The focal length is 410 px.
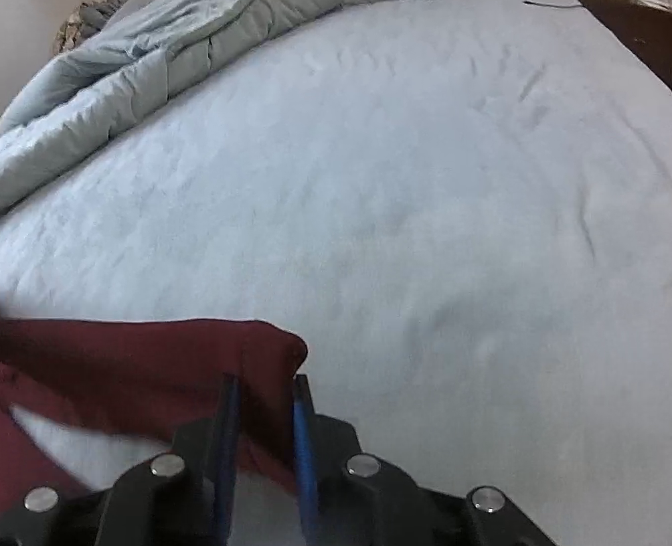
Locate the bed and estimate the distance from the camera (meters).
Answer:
[397, 185], 0.412 meters

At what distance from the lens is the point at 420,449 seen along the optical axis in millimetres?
229

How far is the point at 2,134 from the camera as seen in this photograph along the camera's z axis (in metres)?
0.866

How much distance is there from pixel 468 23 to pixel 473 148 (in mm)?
570

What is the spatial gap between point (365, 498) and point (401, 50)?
79.5 cm

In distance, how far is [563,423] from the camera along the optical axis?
21.4 cm

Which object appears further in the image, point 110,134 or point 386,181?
point 110,134

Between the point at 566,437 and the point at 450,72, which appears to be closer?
the point at 566,437

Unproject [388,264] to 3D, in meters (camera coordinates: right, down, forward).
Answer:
(0.044, -0.007, 0.339)

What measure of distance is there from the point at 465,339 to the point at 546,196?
17.3 cm

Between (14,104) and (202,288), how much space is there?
3.432ft

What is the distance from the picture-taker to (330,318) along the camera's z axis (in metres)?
0.315

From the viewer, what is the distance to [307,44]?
85.6 centimetres

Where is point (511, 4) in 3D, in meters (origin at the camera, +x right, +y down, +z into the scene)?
(0.510, -0.720, 0.867)

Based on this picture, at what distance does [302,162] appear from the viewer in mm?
494

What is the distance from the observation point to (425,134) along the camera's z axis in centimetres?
46.5

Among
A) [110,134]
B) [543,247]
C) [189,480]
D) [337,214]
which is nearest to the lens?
[189,480]

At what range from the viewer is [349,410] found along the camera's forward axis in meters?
0.258
